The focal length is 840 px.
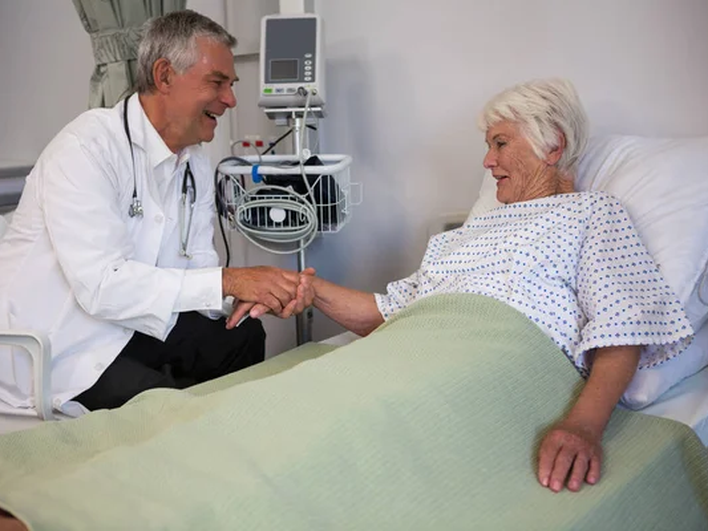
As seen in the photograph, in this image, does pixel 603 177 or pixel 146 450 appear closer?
pixel 146 450

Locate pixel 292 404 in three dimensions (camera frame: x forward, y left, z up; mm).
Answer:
(1389, 102, -231)

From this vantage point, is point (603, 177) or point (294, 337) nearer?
point (603, 177)

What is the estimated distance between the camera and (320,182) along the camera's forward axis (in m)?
2.36

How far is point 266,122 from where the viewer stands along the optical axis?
3.14 meters

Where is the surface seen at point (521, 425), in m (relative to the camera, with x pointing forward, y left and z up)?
(1.53, -0.31, -0.29)

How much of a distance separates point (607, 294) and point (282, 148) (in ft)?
5.26

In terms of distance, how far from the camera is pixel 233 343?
2315 mm

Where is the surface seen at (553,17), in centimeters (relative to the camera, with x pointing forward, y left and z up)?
(248, -59, 73)

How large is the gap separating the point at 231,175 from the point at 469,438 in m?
1.22

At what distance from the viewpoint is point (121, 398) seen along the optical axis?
194 centimetres

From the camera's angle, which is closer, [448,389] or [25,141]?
[448,389]

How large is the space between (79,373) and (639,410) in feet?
4.13

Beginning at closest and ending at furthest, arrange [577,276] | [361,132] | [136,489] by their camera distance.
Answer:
[136,489], [577,276], [361,132]

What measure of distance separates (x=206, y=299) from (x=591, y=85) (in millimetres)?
1284

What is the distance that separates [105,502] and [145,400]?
0.56 meters

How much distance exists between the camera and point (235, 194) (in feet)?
8.23

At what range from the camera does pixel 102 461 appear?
1.23 m

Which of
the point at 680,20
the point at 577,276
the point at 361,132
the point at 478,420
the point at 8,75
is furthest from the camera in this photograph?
the point at 8,75

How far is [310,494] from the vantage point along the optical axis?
4.11 ft

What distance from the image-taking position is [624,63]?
2.38m

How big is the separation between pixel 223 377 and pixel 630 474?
943mm

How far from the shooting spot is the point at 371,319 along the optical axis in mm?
2143
